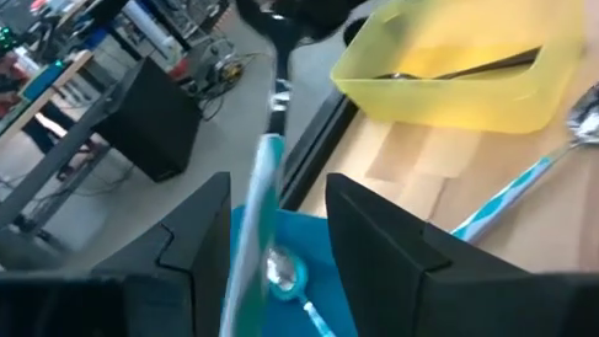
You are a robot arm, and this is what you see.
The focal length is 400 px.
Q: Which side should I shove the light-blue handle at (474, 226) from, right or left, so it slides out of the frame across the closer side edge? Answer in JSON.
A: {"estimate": "left"}
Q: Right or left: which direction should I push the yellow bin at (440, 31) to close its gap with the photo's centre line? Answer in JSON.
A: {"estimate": "left"}
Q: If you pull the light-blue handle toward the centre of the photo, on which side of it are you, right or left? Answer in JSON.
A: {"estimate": "left"}
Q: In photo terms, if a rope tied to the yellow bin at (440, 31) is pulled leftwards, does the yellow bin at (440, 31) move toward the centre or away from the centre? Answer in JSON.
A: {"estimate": "toward the centre"}
